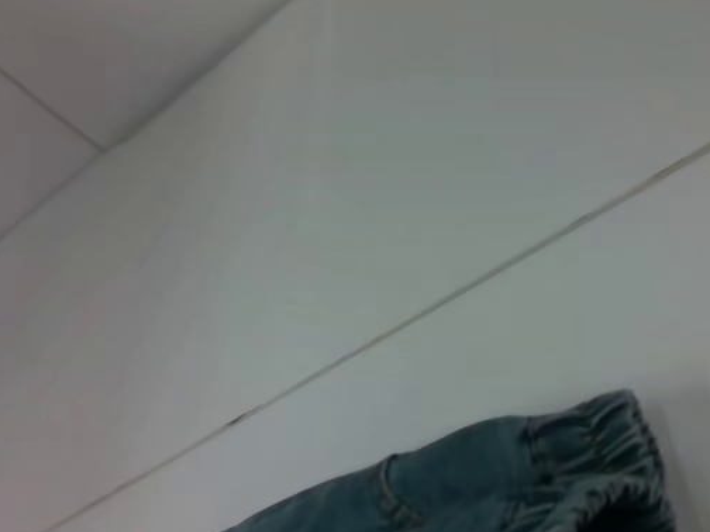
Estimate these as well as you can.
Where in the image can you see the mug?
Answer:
mug not visible
Does the photo show an elastic waistband? True or false?
Answer:
true
How far does the surface at (127, 123) lie from the point of view of this shot in mm? A rough figure will do.
Answer:
1080 mm
Which is nearest the camera out of the surface at (199, 123) and the surface at (138, 130)?
Answer:
the surface at (199, 123)
